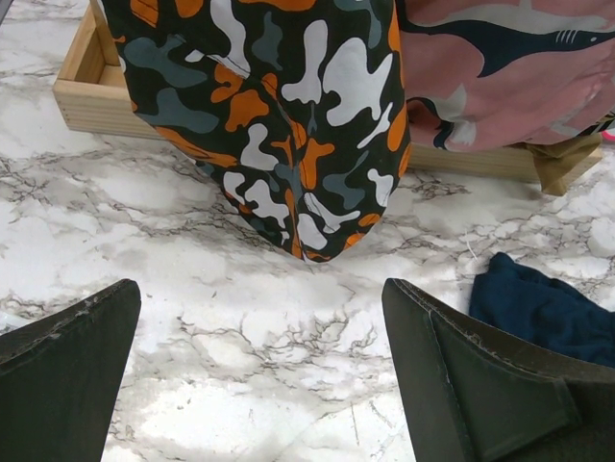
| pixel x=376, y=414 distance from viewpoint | 338 millimetres |
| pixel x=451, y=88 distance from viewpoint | 301 millimetres |
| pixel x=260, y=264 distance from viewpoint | 384 millimetres |
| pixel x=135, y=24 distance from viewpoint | 203 millimetres |
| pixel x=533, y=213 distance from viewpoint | 478 millimetres |
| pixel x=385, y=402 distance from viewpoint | 344 millimetres |
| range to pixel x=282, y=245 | 367 millimetres |
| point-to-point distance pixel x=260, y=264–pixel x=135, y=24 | 229 millimetres |
